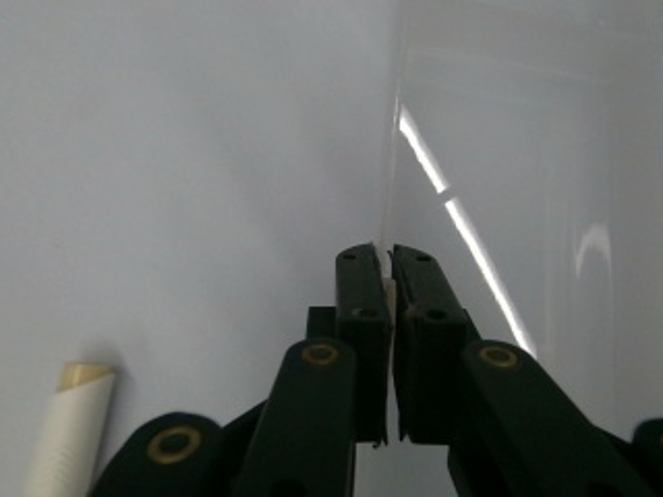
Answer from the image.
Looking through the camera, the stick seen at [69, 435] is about 10.3 cm away.
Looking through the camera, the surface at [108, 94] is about 13.4 cm away.
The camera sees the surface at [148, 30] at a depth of 14.0 cm.
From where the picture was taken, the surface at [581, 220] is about 10.2 cm away.
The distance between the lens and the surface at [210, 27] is 14.3 cm.
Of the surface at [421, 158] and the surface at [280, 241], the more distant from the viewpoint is the surface at [280, 241].
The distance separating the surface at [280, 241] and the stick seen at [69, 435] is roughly 6.9 cm.
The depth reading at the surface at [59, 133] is 12.9 cm.
